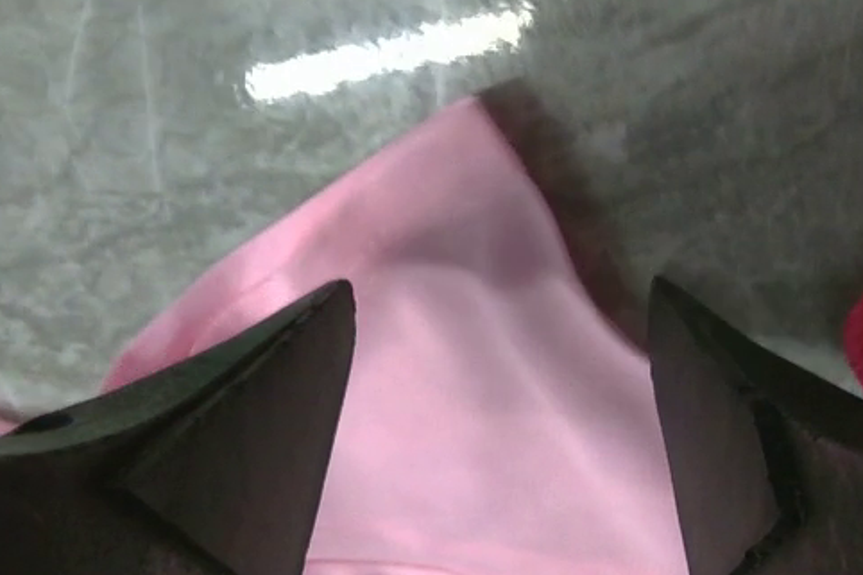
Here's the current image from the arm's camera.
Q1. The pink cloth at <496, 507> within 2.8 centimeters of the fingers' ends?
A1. no

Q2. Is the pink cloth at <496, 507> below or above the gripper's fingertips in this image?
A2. below

